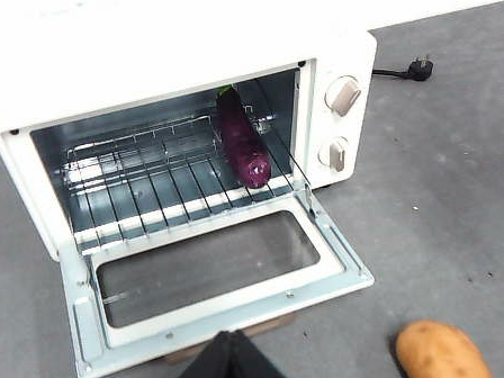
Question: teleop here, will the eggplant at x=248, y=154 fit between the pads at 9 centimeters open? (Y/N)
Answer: Y

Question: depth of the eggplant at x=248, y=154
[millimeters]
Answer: 532 millimeters

